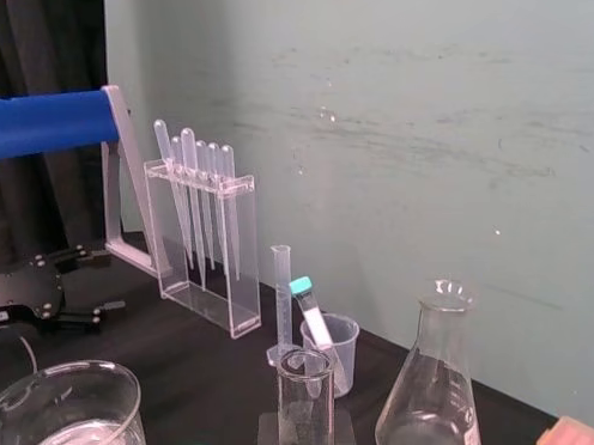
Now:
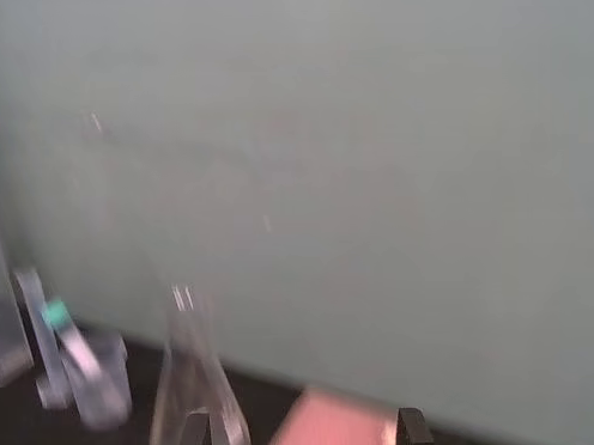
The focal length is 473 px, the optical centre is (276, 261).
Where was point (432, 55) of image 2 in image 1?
out of view
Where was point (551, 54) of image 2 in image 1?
out of view
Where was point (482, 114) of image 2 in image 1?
out of view
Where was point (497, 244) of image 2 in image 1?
out of view
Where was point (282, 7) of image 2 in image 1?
out of view
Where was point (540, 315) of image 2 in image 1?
out of view
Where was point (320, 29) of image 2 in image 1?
out of view
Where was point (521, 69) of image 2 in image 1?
out of view
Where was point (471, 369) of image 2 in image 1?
out of view
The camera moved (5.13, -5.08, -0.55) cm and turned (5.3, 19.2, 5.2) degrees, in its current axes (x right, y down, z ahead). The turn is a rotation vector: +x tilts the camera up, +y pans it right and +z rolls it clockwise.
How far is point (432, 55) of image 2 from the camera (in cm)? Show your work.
Match in image 1: out of view, so can't triangulate
Depth by eye ≈ 44.8 cm
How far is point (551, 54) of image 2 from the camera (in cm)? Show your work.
Match in image 1: out of view, so can't triangulate
Depth by eye ≈ 40.9 cm
